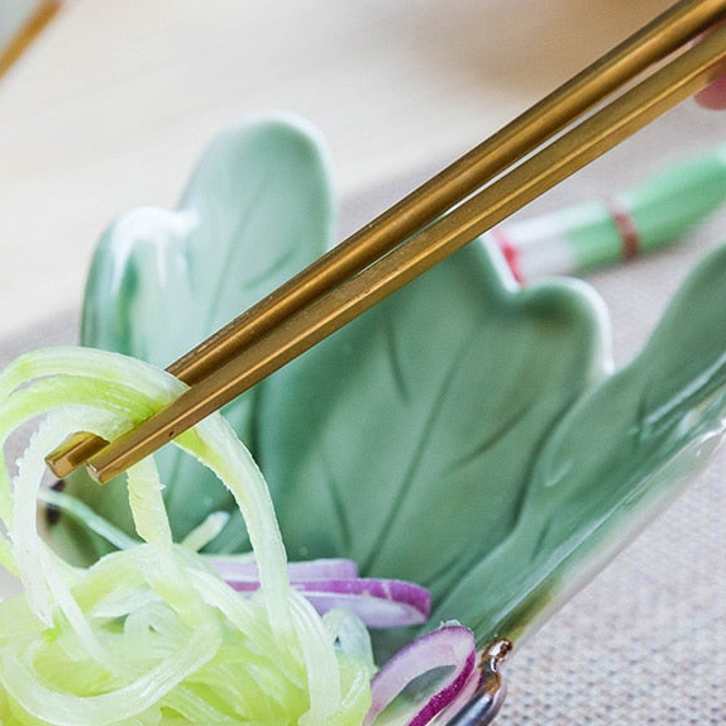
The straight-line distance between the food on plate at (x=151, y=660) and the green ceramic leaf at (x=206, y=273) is 8.1 cm.
